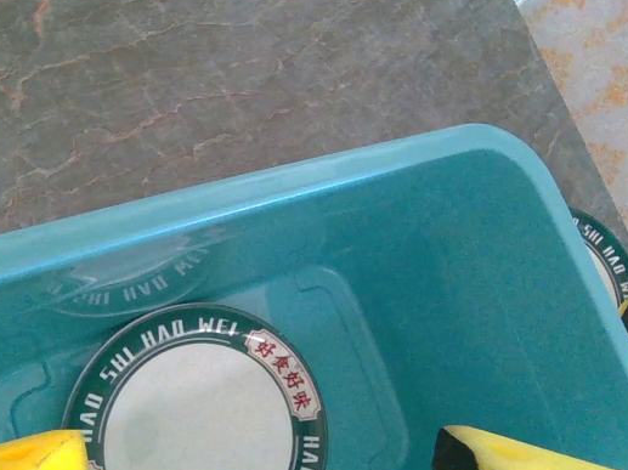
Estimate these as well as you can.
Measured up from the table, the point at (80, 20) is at 0mm.
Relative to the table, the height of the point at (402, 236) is 95mm.
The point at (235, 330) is 19mm above the table.
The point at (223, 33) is 0mm above the table.
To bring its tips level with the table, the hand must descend 252mm.
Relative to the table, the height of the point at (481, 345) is 109mm.
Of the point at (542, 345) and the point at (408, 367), the point at (408, 367) is lower.
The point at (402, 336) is 40mm above the table.
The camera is 345mm above the table.
